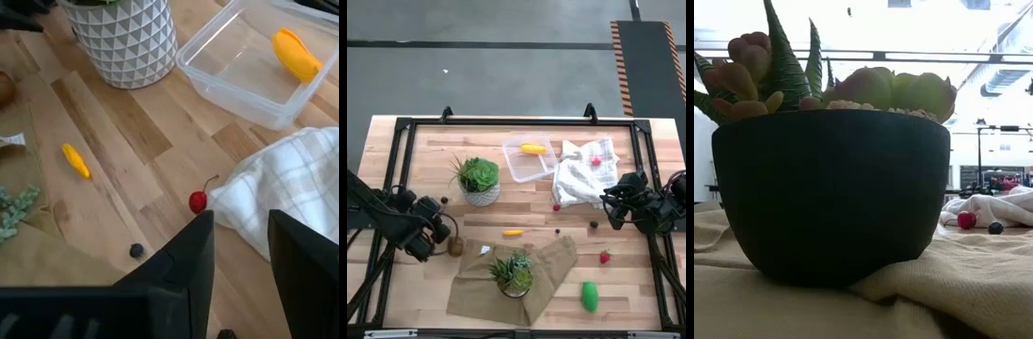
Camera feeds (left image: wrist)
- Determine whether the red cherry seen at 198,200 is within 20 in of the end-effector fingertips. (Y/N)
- Y
